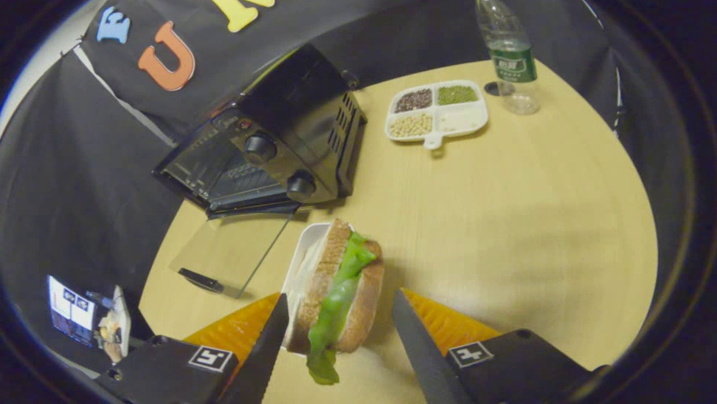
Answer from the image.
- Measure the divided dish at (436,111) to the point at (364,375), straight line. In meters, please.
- 0.40 meters.
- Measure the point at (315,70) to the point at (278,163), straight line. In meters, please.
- 0.17 meters.
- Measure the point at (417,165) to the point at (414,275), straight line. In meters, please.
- 0.17 meters.
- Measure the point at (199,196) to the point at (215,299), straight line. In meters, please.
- 0.24 meters.
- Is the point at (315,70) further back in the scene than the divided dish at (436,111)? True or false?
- False.
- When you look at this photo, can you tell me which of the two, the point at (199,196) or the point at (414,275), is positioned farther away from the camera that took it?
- The point at (199,196).
